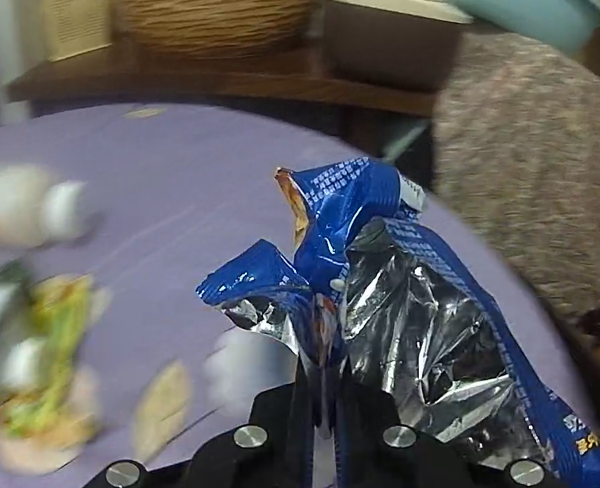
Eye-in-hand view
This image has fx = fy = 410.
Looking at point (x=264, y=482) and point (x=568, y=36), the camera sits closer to point (x=264, y=482).
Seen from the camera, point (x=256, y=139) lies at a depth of 41.5 centimetres.
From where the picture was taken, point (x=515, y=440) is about 9.3 centimetres away.
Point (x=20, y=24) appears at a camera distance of 60.0 centimetres.
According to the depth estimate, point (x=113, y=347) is 22.0 centimetres from the camera.
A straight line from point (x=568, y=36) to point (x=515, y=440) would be 75.9 centimetres long.
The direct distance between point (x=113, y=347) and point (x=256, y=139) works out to 26.5 centimetres.
